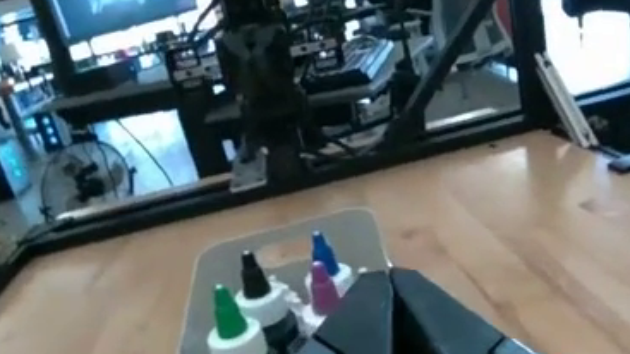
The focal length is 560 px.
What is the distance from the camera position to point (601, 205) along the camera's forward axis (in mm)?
519

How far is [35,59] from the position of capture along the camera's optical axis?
470.8cm

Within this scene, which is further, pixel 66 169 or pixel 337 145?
pixel 66 169

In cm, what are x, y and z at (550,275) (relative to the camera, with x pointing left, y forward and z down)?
(-18.6, 43.2, 7.8)

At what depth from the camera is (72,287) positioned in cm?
63.8

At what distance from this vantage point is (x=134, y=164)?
11.220ft

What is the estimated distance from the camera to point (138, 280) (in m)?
0.612

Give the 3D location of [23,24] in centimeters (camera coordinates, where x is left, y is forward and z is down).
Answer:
(240.6, 466.2, -125.3)

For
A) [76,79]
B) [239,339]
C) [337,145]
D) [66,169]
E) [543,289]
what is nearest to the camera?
[239,339]

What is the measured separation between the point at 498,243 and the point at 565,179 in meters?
0.152

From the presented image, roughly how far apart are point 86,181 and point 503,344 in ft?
11.463

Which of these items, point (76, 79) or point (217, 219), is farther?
point (76, 79)

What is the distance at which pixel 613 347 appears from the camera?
34.0 centimetres

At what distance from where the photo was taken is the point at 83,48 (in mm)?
1233

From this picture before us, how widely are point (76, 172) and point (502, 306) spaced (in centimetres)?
329.3

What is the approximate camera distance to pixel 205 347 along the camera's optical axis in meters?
0.331

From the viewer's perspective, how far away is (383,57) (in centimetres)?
118.9

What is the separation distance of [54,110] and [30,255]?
0.618 m

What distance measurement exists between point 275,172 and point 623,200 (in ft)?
1.417

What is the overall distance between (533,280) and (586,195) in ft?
0.542

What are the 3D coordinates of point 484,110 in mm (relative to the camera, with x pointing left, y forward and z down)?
(-269, 874, -104)

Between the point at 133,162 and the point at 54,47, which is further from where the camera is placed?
the point at 133,162

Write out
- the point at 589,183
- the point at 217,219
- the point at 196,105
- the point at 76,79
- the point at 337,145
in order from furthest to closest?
the point at 76,79, the point at 196,105, the point at 337,145, the point at 217,219, the point at 589,183
